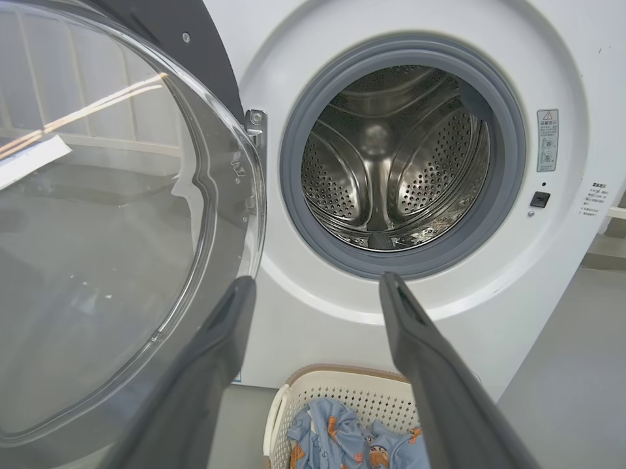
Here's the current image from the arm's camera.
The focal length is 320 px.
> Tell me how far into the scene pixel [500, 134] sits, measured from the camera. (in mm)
383 mm
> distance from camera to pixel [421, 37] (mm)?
340 mm
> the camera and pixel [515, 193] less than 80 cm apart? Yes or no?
yes
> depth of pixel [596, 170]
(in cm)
37.8 cm
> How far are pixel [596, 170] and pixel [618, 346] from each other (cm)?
73.7 cm
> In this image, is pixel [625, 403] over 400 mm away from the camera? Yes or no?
yes
